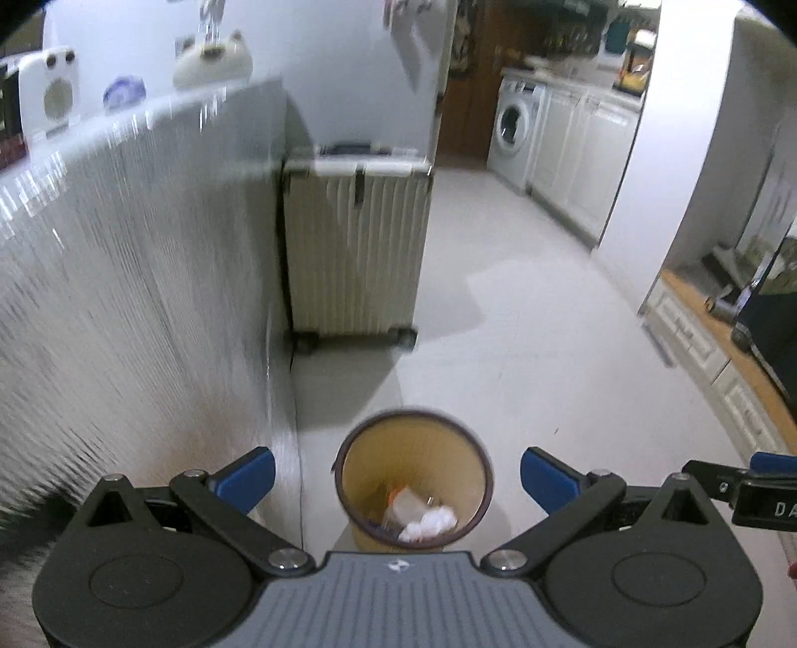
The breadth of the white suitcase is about 0.33 m.
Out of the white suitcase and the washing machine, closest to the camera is the white suitcase.
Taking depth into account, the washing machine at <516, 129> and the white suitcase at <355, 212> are 2.13 m apart.
